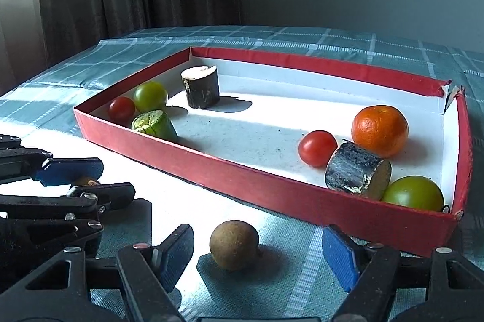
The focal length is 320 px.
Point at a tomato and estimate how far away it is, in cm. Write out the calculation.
Location: (319, 145)
Edges: (306, 163), (327, 131)
Apparent size = √((327 - 306)² + (163 - 131)²) = 38 px
Physical size ≈ 2.7 cm
Distance from the camera = focal length · physical size / apparent size = 320 · 2.7 / 38 = 22.7 cm
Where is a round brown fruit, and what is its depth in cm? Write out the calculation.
Location: (235, 239)
Edges: (209, 245), (258, 245)
Apparent size = 258 - 209 = 49 px
Physical size ≈ 2.5 cm
Distance from the camera = focal length · physical size / apparent size = 320 · 2.5 / 49 = 16.3 cm
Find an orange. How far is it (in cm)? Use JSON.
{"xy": [380, 129], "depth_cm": 21.3}
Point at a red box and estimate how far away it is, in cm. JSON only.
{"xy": [417, 232], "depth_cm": 14.3}
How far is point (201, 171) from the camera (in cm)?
19.9
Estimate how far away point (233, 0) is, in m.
1.27
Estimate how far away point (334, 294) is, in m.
0.14
